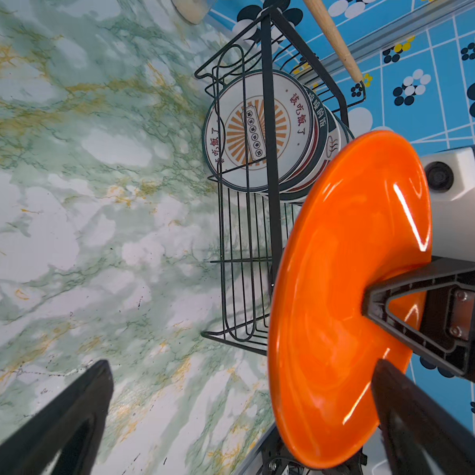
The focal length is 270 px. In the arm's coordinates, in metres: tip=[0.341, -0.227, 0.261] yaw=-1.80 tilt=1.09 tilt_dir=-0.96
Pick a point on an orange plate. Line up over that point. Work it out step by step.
Orange plate: pixel (362, 231)
Spot straight below the gripper: (28, 327)
Gap right in the picture ≈ 0.081 m
Gap up in the picture ≈ 0.059 m
Picture right, in the arm's axes = (cos(yaw), sin(yaw)) = (cos(-1.80), sin(-1.80)) = (-0.227, -0.974)
Picture up, in the arm's axes = (-sin(yaw), cos(yaw)) = (0.974, -0.227)
Move = gap right × picture right + gap up × picture up = 0.081 × (-0.227, -0.974) + 0.059 × (0.974, -0.227) = (0.039, -0.092) m
Goal = tip + move = (0.341, -0.227) + (0.039, -0.092) = (0.380, -0.319) m
Distance to move = √(0.039² + (-0.092)²) = 0.100 m
Lined up to begin with (within 0.02 m)? 0.100 ≥ 0.02, so no
